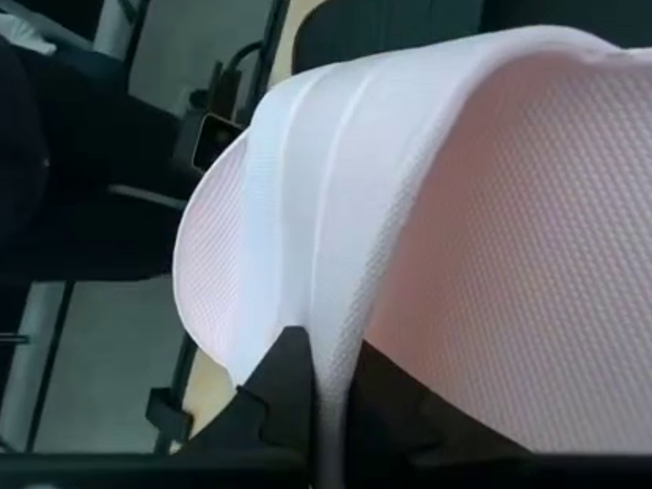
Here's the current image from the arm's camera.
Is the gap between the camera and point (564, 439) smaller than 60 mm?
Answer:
nope
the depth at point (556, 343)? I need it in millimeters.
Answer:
130 mm
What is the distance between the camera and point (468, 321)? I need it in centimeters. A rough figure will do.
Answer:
13 cm
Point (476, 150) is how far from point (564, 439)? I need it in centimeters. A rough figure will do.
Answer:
8 cm
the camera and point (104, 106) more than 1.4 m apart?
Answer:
nope
